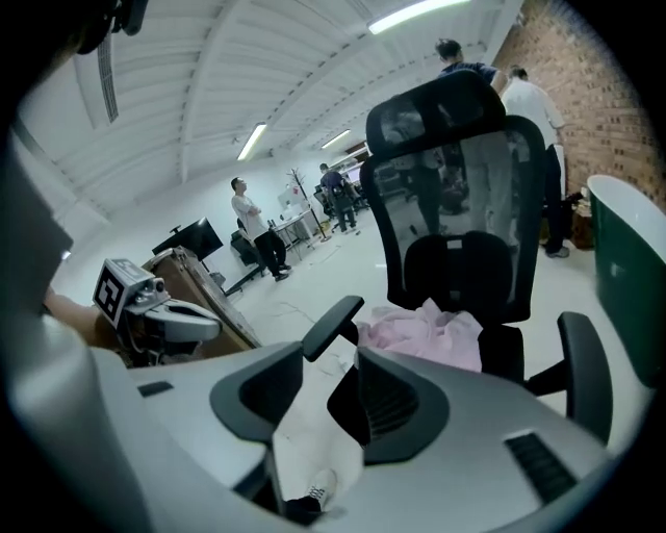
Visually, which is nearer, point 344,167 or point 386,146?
point 386,146

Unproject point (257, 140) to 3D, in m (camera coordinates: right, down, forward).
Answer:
(-1.489, -2.442, 2.408)

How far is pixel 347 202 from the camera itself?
309.2cm

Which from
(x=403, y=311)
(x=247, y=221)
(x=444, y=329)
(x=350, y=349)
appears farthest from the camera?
(x=247, y=221)

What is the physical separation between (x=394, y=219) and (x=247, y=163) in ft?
15.374

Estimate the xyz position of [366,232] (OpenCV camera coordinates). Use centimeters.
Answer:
(63.4, -60.8, 291.1)

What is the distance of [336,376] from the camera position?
2.886 ft

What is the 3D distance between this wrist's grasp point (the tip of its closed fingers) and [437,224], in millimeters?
430

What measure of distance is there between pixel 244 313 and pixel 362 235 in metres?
2.433

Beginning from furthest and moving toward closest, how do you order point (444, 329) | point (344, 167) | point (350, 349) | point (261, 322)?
point (344, 167)
point (261, 322)
point (350, 349)
point (444, 329)

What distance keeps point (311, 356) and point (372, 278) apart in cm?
138.2

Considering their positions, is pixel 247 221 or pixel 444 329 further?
pixel 247 221

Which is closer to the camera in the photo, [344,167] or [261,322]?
[261,322]

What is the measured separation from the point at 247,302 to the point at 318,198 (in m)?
2.822

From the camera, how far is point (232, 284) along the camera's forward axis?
3.269m

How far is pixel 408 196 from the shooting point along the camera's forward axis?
405 millimetres

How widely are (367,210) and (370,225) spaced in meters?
1.516

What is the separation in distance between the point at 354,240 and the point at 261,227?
62.94 inches

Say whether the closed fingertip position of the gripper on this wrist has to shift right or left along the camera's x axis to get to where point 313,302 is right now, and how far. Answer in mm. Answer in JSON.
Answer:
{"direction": "left", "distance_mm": 216}

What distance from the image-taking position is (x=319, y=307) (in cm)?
159.5

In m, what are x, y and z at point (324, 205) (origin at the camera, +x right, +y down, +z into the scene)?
(-0.229, -1.434, 3.660)

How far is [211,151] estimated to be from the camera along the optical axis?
229.8 centimetres

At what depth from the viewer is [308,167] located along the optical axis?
494.2 centimetres

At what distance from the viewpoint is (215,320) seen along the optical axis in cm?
18.7

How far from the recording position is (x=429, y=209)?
378 millimetres

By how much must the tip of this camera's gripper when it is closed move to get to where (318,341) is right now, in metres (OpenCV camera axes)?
(-0.031, 0.149, 0.276)

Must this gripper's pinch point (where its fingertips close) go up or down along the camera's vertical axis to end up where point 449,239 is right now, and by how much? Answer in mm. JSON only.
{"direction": "up", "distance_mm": 120}
